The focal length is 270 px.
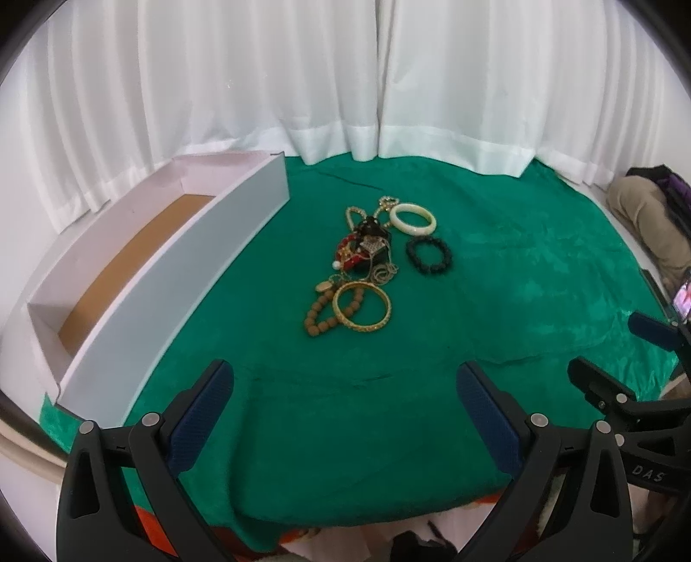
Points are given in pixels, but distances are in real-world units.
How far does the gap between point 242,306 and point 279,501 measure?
213mm

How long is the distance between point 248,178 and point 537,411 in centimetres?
42.3

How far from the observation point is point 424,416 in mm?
204

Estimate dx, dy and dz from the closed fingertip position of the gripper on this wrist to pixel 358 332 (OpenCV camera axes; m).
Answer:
(0.014, 0.012, 0.139)

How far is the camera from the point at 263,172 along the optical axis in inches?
13.01

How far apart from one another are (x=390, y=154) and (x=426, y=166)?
101 mm

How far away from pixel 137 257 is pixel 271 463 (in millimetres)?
411

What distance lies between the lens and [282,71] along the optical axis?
439 mm

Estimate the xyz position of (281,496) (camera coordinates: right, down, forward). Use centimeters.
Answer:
(-5.0, 16.6, 15.8)

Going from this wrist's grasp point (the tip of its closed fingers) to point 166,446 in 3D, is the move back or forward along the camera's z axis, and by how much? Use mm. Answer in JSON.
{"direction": "back", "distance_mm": 78}

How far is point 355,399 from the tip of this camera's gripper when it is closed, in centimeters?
10.9

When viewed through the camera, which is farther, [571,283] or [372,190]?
[372,190]

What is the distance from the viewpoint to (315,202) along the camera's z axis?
17.88 inches

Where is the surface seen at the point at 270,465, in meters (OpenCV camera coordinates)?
(-0.061, 0.147, 0.177)

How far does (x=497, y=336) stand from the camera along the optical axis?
0.254 meters

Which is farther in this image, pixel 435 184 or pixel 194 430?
pixel 435 184

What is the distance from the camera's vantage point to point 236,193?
0.954 ft

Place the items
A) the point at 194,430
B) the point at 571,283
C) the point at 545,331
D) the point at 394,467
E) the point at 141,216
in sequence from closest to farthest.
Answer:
the point at 194,430 < the point at 394,467 < the point at 545,331 < the point at 571,283 < the point at 141,216

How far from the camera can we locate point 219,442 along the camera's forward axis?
187mm

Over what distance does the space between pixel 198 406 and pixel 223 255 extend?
0.856 ft

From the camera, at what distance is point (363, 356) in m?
0.249

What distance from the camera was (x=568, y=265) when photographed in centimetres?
32.4

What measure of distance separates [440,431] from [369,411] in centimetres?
6.5

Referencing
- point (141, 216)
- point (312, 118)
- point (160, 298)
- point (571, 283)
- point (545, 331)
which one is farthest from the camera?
point (312, 118)

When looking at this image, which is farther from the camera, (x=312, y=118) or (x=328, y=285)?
(x=312, y=118)

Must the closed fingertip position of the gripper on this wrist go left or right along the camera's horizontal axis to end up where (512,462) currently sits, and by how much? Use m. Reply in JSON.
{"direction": "right", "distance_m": 0.050}

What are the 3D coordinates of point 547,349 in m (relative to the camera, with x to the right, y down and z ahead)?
(0.232, 0.072, 0.235)
